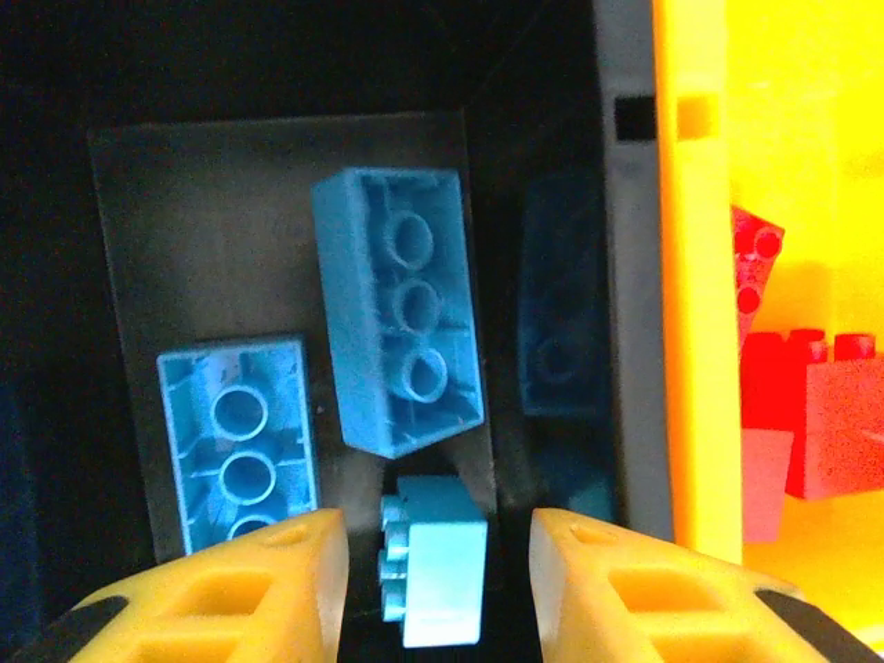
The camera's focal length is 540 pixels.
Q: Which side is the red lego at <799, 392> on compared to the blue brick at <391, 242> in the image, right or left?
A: Right.
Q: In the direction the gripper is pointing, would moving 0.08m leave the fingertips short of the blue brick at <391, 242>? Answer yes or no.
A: No.
